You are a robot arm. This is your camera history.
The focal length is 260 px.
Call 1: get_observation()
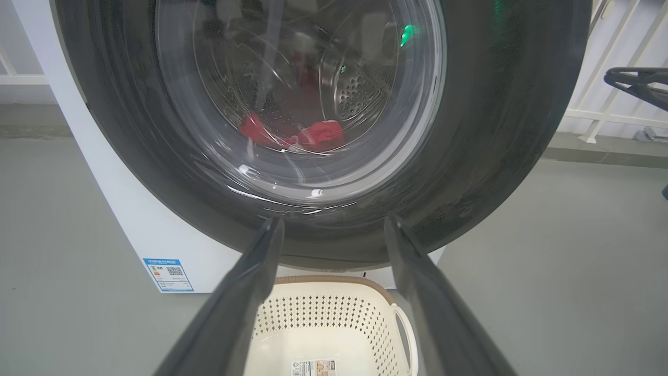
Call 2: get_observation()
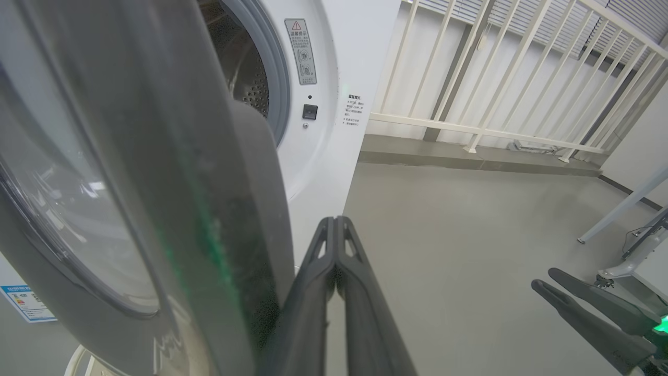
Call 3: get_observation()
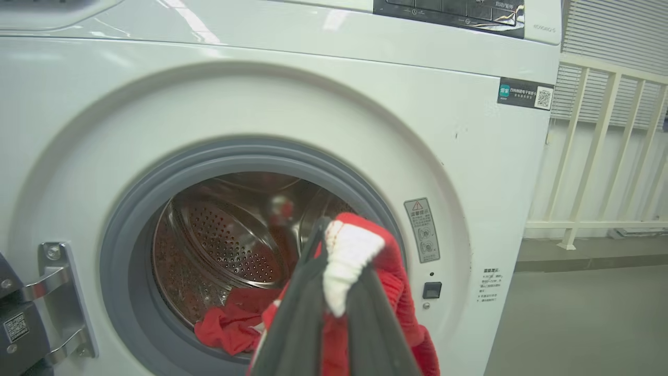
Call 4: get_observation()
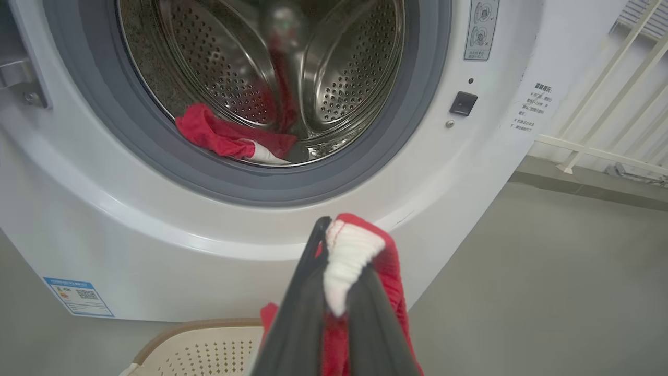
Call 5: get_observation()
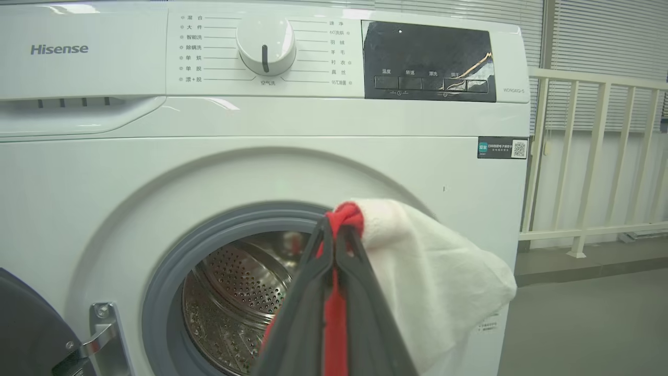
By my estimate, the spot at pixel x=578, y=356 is 0.747m from the camera.
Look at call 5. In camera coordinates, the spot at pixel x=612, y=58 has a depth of 1.126m.
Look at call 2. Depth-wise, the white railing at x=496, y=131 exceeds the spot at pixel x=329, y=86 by 1.170m.
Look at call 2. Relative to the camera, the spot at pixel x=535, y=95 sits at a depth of 1.514m.
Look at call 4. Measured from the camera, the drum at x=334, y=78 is 0.462m away.
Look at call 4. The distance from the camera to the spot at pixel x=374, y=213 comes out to 0.315m.
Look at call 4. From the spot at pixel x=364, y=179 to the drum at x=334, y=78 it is 0.260m.
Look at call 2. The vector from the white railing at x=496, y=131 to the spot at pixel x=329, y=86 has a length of 1.542m.
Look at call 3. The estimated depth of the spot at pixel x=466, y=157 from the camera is 0.242m.
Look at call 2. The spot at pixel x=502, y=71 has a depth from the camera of 1.317m.
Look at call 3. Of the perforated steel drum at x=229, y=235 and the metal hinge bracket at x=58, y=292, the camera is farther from the perforated steel drum.
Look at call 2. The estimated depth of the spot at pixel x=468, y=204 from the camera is 1.127m.
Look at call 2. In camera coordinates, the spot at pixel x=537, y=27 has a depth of 1.170m.
